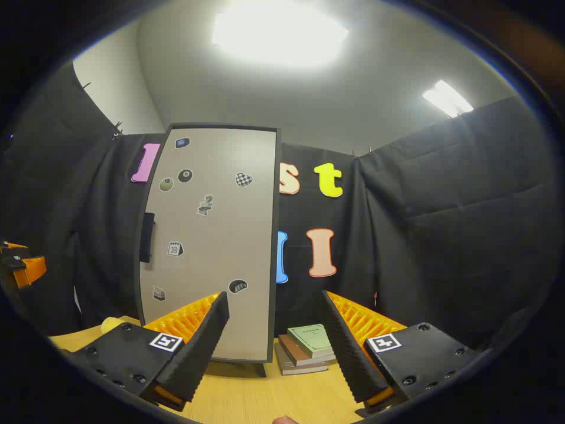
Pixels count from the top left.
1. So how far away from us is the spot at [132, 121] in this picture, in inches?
62.9in.
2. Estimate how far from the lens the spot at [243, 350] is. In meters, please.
Close to 0.359m.
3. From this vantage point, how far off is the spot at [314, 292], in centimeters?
Estimated at 99.7cm.
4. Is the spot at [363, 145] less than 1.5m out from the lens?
Nope
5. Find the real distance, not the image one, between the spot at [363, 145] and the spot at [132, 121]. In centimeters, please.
That's roughly 343.6cm.
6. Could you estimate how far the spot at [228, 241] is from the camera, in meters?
Estimated at 0.435m.
